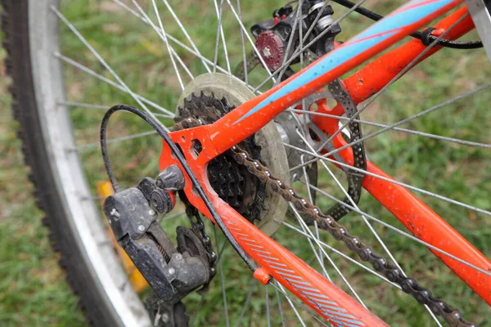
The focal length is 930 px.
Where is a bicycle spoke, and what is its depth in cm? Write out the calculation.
Position in the image: (367, 223)
Opposite edges: (297, 130), (439, 324)
Size in the image = sqrt((439 - 297)^2 + (324 - 130)^2) = 240 px
Actual size: about 22.0 cm
Depth = focal length * actual size / size in the image = 930 * 22.0 / 240 = 85.2 cm
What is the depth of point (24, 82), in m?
1.084
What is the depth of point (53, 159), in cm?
109.8
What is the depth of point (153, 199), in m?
0.849
